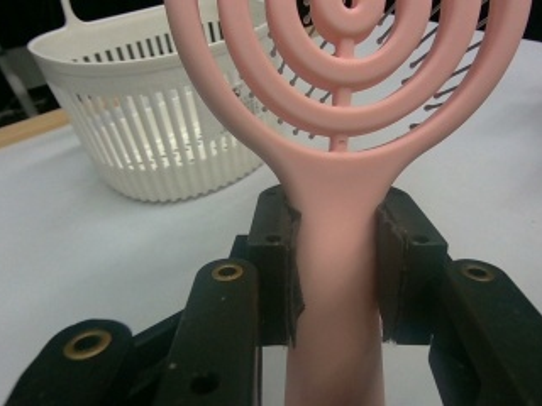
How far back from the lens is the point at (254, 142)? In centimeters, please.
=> Roughly 8.2 centimeters from the viewpoint.
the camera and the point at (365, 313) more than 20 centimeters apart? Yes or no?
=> no
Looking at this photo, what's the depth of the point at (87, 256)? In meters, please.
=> It's roughly 0.232 meters from the lens.
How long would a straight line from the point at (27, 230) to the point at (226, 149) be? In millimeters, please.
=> About 143 millimeters apart.
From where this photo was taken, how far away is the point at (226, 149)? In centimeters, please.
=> 25.1 centimeters, roughly.
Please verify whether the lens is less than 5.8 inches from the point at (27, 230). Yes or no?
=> no
